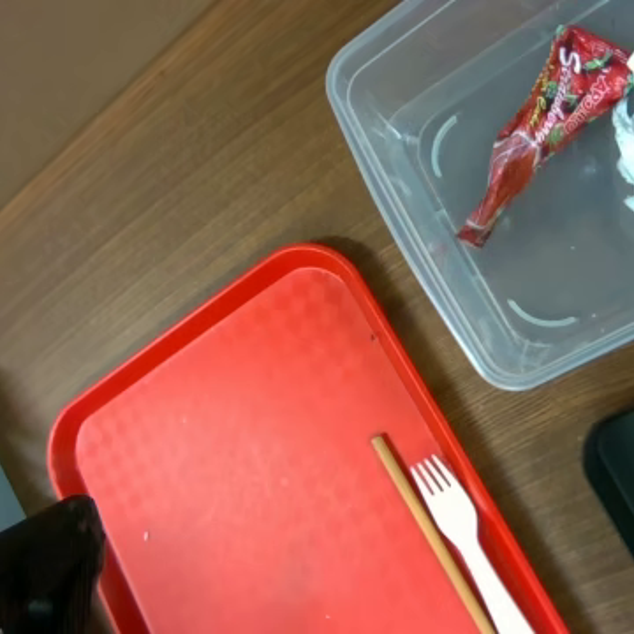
If the robot visits the red wrapper located at (x=582, y=85) first and then the fork located at (x=441, y=490), which way does it travel between them, right or left? Left
If I flick the fork located at (x=441, y=490) sideways toward whichever left-or-right border of the image is farthest, does it go left or right? Left
To tow the red wrapper located at (x=582, y=85) further from the centre of the photo, which side of it should the rope be tied to, left or right? Right
